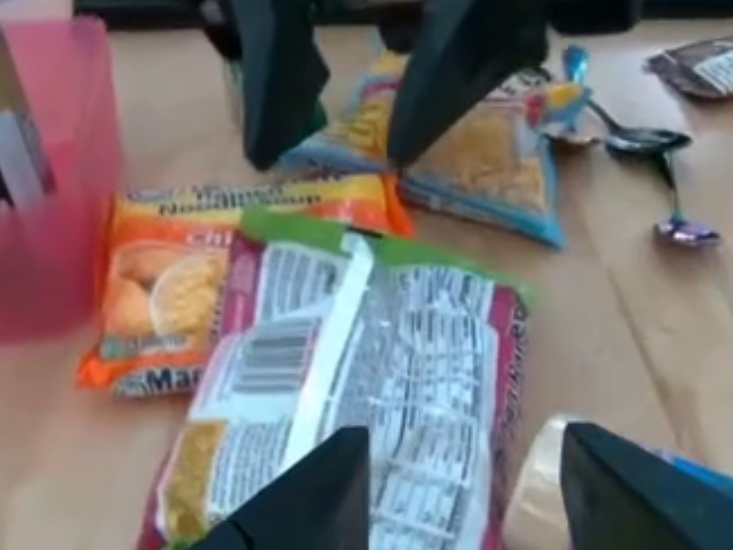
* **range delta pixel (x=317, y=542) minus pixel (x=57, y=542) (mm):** -168
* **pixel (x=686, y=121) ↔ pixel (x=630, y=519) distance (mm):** 419
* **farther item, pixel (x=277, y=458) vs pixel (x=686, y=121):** pixel (x=686, y=121)
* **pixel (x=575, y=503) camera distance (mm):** 96
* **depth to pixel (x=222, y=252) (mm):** 290
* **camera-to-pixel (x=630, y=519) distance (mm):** 78
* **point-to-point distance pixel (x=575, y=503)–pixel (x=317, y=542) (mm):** 43
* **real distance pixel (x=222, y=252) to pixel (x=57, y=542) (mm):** 118
